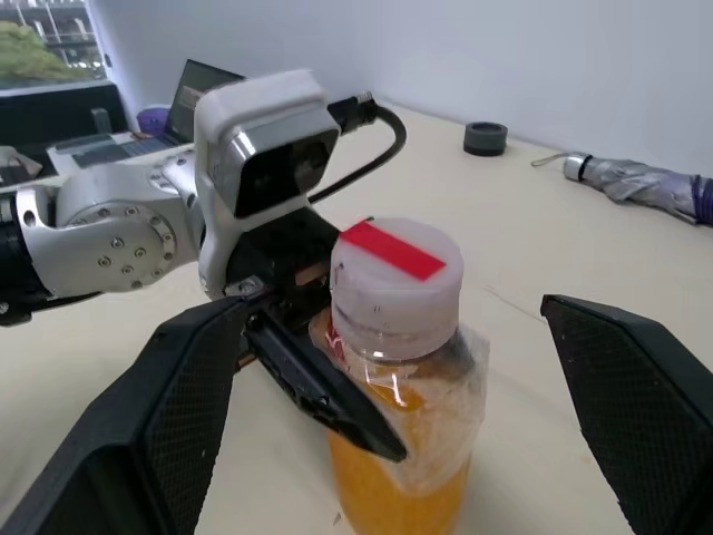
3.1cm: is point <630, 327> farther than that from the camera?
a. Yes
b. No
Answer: a. Yes
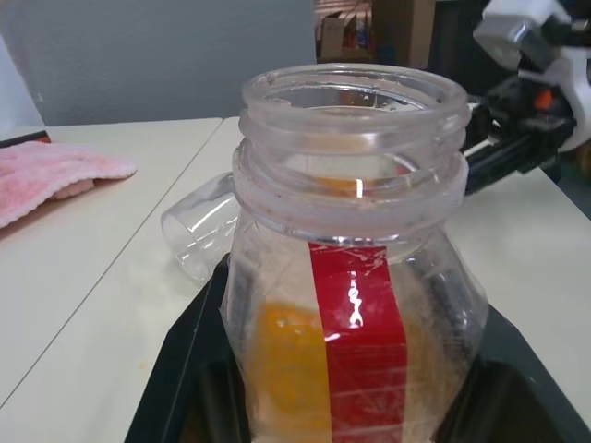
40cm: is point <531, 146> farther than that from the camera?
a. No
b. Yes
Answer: a. No
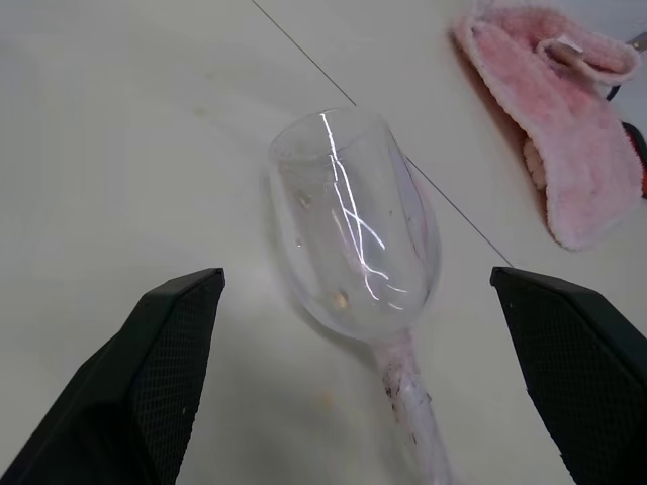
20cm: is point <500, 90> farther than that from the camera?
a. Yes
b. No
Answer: a. Yes
